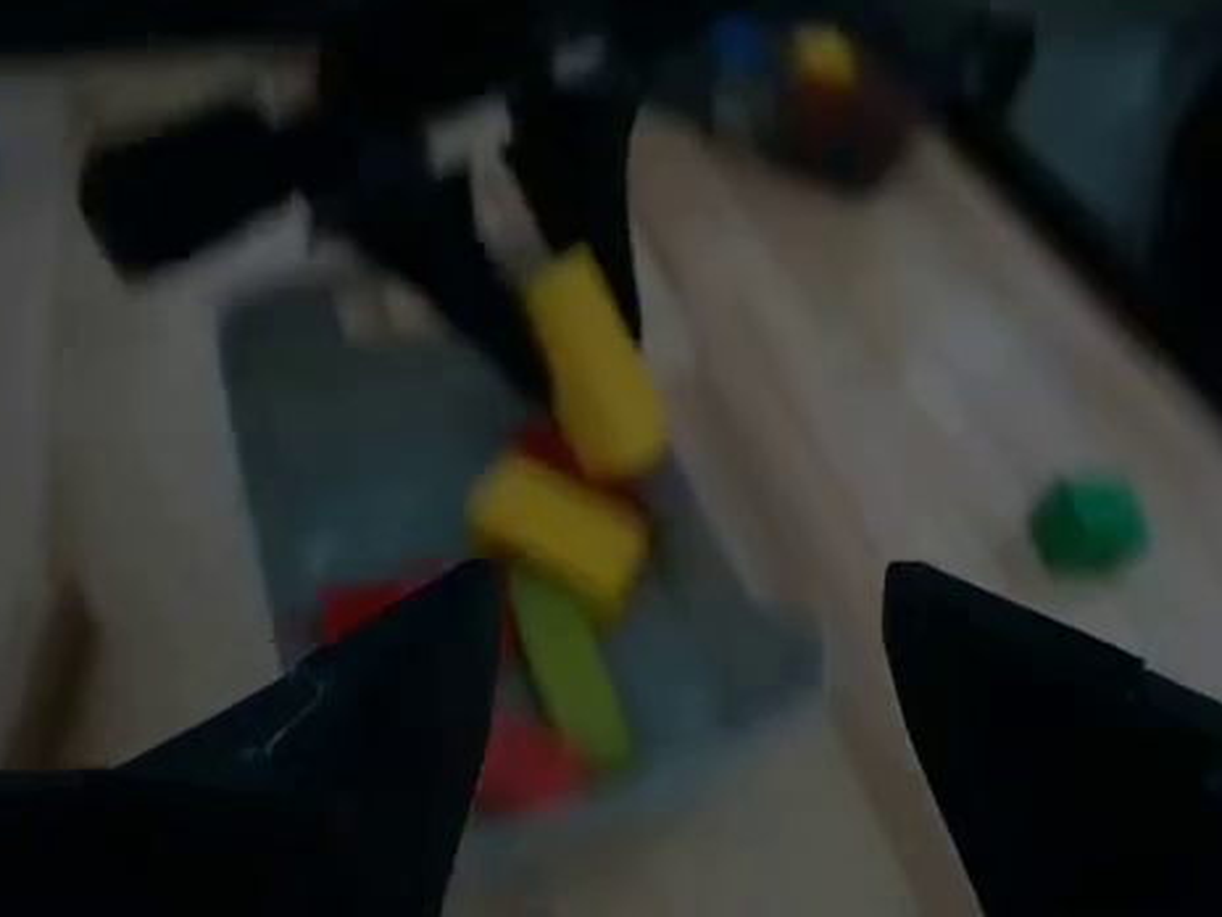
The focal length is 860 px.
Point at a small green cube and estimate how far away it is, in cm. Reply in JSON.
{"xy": [1089, 525], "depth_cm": 33.9}
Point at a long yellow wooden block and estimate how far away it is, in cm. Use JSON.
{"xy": [543, 517], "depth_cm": 29.7}
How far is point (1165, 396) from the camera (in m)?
0.437
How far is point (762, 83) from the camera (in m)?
0.480
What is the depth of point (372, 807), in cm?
6.5
